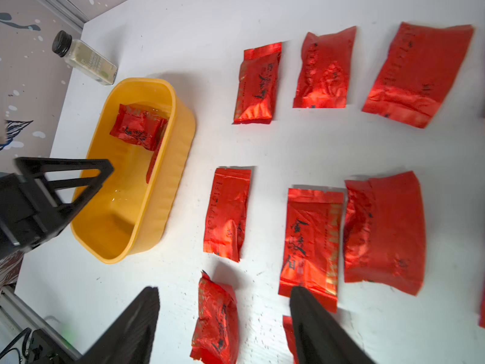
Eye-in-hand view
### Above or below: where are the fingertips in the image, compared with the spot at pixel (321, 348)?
above

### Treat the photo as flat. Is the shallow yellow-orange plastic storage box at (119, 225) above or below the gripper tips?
above

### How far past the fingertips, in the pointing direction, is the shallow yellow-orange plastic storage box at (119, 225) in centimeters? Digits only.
22.0

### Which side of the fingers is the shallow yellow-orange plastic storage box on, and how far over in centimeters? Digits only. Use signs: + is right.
-18.1

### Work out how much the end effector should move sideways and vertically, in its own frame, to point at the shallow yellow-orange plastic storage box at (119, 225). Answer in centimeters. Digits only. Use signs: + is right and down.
-18.1, 13.6

